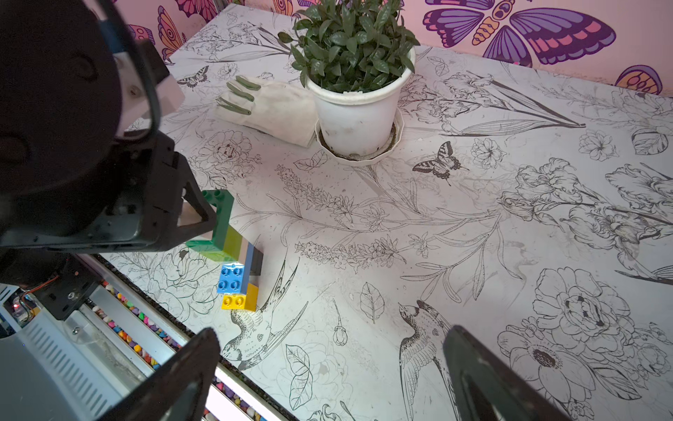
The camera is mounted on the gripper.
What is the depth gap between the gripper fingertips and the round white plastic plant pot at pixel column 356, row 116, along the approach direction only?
0.30 meters.
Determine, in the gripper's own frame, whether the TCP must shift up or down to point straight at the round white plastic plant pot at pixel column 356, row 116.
Up.
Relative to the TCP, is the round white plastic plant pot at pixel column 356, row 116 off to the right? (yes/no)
yes
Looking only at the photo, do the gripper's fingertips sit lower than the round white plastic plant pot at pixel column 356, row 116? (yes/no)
Yes.
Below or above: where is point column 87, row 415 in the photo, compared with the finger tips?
Below.
